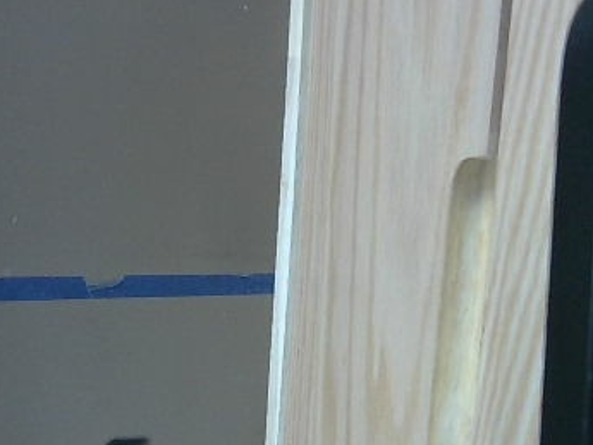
Quick check: how far is point <114, 148> from the point @ <580, 339>? Report lengths in inches. Roughly is fine. Number only. 10
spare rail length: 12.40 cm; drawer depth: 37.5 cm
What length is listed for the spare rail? The spare rail's length is listed as 12.40 cm.
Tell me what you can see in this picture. A pale wooden panel with a recessed groove stands beside a grey-brown surface crossed by a strip of blue tape, with a black shape at the right edge.
Which is nearer to the camera, would you say: point <499, 265> or the point @ <580, 339>? point @ <580, 339>
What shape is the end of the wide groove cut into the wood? Rounded
Guess how far point <590, 2> is from the lens. Report lengths in inches. Roughly is fine. Number only. 6
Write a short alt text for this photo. Light wood with a carved groove next to a dull surface marked with blue tape.
